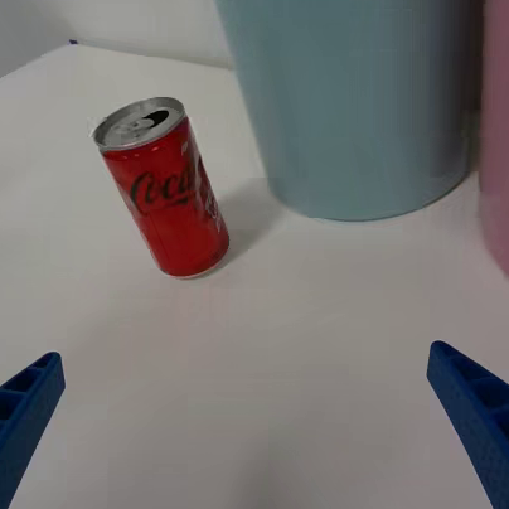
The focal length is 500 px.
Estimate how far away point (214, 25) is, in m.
0.555
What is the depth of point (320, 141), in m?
0.287
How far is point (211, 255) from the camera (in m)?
0.312
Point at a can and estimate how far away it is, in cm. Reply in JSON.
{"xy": [164, 187], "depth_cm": 27.2}
